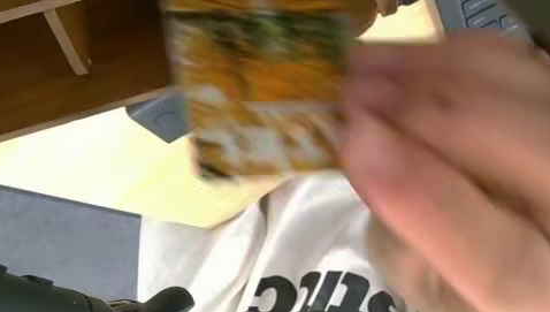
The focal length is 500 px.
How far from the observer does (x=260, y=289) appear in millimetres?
567

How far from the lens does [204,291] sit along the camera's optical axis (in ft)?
1.82

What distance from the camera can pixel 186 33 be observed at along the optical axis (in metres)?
0.16

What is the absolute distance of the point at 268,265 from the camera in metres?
0.58

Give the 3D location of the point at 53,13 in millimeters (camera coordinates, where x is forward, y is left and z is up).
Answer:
(149, 67, 43)

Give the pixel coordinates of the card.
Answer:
(261, 73)

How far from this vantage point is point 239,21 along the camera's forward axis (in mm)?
164

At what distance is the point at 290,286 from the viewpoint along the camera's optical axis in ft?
1.87

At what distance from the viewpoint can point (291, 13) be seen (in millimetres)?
166

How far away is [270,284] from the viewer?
22.44 inches
